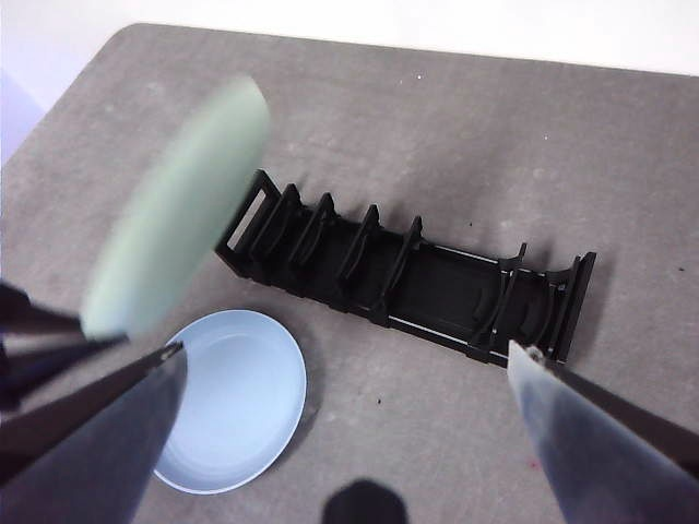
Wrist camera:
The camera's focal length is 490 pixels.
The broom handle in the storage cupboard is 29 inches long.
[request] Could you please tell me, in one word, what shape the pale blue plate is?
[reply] Round
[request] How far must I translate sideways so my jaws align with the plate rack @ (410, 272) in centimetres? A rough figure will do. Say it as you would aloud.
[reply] Six centimetres to the right.
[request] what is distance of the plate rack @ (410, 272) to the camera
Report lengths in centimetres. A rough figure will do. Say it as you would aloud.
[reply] Fifty-eight centimetres.
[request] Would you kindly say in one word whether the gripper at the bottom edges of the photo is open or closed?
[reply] Open
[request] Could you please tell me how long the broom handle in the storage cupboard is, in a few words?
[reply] 29 inches
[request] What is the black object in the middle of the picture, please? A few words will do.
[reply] A plate rack
